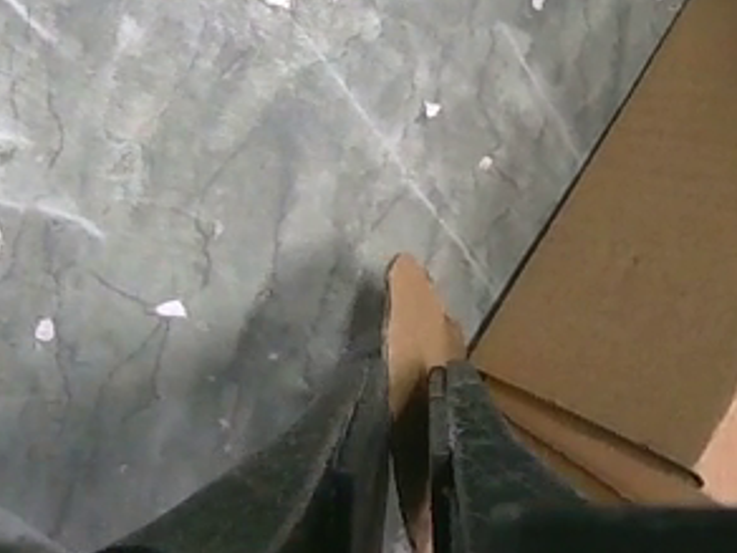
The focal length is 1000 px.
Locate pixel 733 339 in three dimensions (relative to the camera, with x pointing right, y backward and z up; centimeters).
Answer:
(5.2, -13.7, -0.9)

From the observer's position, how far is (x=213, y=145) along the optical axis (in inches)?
5.69

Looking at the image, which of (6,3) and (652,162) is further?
(652,162)

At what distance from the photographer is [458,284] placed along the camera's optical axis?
0.568 feet

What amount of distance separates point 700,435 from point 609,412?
16mm

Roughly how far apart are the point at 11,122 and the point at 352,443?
6.2 cm

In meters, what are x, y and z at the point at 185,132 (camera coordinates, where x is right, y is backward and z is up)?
(-0.026, -0.142, 0.020)

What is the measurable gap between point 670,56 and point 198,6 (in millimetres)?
88

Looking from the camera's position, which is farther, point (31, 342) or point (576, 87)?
point (576, 87)

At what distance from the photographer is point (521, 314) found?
17.0cm

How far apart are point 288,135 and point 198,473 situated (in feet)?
0.177

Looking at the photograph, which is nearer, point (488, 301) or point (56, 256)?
point (56, 256)

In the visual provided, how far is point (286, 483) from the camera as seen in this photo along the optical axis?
9.5 centimetres

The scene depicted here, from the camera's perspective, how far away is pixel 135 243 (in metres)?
0.143

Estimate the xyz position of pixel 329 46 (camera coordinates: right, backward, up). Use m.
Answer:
(-0.006, -0.150, 0.035)

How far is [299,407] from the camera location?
0.536 feet

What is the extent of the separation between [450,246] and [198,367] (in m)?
0.047

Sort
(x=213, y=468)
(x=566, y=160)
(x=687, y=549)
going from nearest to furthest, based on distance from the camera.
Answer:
(x=687, y=549)
(x=213, y=468)
(x=566, y=160)

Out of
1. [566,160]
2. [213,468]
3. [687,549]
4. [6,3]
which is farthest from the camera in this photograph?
[566,160]

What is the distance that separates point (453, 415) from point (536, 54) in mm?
79

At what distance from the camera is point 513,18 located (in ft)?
0.540

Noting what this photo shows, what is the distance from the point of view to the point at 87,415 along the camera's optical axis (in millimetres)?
146

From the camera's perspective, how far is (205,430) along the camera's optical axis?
0.156 meters
